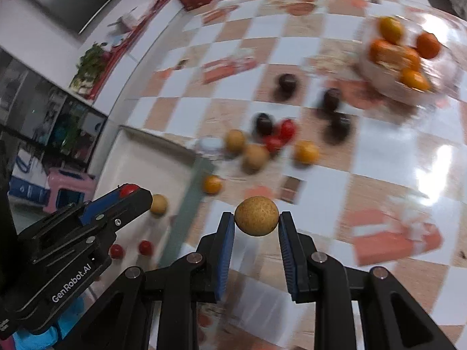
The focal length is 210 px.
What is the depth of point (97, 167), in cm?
133.9
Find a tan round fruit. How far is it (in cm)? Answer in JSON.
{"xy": [257, 214], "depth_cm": 11.4}
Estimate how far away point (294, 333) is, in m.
0.151
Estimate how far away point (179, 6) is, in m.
1.599
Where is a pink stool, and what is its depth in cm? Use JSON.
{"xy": [78, 186], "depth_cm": 102.6}
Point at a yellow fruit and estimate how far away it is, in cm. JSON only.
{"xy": [391, 29], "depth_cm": 15.5}
